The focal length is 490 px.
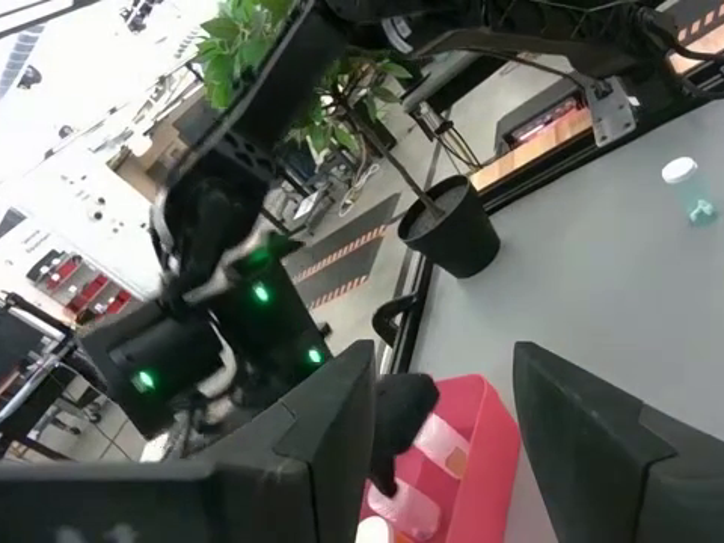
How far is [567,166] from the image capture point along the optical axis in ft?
2.07

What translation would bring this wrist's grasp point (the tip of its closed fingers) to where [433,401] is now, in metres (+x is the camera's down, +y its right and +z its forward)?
(0.067, 0.029, 0.216)

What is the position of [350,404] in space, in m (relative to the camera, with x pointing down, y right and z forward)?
(0.021, -0.002, 0.077)

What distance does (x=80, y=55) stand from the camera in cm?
456.3

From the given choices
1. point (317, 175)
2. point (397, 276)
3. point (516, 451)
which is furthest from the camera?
point (317, 175)

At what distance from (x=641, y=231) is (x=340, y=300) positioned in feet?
8.53

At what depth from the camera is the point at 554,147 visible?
2.238 ft

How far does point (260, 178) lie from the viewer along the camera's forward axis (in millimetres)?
308

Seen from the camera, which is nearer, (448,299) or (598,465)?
(598,465)

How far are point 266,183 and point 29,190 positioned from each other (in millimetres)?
5037

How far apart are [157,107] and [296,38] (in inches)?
202.28

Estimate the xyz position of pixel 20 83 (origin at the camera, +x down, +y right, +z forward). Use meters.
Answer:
(-1.593, -2.887, 4.364)

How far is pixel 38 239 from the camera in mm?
4443

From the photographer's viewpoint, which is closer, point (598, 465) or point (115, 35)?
point (598, 465)

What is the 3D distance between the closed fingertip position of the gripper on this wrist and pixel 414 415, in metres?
0.21

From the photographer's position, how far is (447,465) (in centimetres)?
41.3

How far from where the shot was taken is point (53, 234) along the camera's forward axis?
4.54m

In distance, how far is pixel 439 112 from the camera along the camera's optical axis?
100.0 cm

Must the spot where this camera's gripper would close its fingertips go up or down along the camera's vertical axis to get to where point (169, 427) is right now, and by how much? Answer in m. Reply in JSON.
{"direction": "down", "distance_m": 0.072}

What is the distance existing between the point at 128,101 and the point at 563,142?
16.278 feet

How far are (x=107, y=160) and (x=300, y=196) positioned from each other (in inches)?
72.35

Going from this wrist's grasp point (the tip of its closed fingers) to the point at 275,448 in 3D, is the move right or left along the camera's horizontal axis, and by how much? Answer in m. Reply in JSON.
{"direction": "left", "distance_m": 0.030}

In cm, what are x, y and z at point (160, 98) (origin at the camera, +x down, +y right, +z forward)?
(-166.5, -193.0, 486.6)

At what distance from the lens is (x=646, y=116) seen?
561 millimetres

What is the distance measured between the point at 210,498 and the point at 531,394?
0.226 ft

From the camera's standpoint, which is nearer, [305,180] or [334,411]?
[334,411]

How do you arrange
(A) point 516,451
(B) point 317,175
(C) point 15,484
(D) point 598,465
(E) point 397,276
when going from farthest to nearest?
(B) point 317,175, (E) point 397,276, (A) point 516,451, (D) point 598,465, (C) point 15,484
